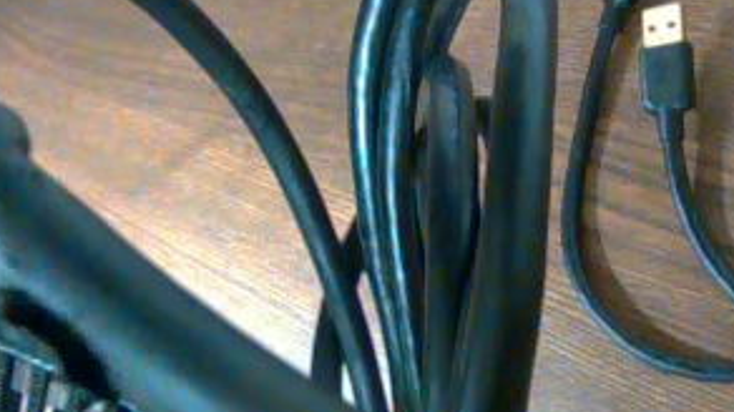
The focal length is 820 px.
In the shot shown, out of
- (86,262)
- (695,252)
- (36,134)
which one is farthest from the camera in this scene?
(36,134)

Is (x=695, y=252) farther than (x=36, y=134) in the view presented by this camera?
No

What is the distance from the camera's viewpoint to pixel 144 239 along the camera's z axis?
1.368 ft

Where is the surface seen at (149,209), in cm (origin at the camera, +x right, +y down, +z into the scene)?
(-10.6, 0.2, 42.1)

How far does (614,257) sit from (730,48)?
7.3cm

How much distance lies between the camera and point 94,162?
47.3 centimetres

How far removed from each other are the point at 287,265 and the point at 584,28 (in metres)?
0.151

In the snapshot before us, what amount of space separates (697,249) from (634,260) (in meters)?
0.022

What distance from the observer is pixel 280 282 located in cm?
34.0

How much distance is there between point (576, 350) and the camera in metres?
0.242

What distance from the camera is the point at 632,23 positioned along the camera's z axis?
0.263m

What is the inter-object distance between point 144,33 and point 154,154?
8.8 centimetres

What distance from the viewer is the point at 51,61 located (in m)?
0.552

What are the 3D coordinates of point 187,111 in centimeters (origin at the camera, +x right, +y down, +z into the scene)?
(-8.9, -4.8, 42.7)

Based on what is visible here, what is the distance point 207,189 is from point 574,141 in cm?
19.5

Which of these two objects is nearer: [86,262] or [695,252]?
[86,262]

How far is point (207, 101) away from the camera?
0.417 m

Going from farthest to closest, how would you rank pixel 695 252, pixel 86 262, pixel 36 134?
1. pixel 36 134
2. pixel 695 252
3. pixel 86 262

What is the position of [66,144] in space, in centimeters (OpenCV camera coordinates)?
(-17.4, -3.6, 50.2)

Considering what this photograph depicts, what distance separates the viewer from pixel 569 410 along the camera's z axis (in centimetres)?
23.8

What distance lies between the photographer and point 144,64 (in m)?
0.471

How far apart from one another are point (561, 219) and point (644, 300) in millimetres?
39
